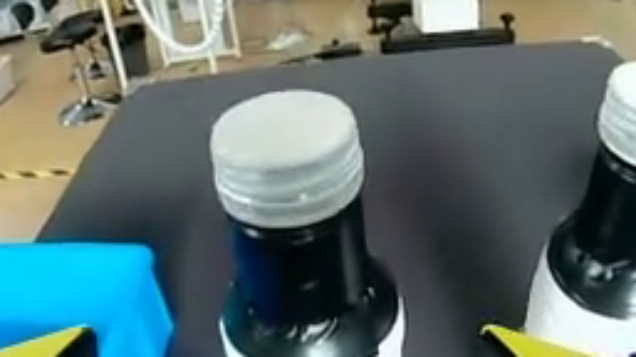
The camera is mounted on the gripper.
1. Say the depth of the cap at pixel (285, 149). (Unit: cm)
About 12.5 cm
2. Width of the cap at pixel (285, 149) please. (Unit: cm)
About 3.7 cm
